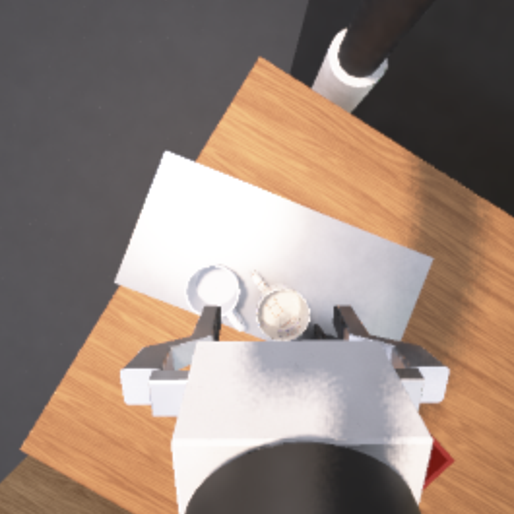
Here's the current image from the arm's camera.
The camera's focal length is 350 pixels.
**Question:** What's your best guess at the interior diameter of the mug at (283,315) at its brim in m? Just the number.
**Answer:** 0.070

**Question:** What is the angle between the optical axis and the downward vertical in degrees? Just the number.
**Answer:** 4

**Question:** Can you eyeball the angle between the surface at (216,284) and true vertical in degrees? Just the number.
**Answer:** 90

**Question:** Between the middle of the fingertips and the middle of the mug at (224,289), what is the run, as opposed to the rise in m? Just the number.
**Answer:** 0.074

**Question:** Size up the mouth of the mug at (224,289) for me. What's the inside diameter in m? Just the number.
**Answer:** 0.069

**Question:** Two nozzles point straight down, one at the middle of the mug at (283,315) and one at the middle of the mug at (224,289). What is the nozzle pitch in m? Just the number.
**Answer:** 0.101

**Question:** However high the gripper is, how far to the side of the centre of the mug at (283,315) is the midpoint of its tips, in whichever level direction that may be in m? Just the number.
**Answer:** 0.079

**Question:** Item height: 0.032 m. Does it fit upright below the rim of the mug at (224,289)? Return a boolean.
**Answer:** true

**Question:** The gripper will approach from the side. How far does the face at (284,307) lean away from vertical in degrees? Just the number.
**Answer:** 90

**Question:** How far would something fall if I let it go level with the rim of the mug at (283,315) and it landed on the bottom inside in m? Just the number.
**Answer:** 0.061

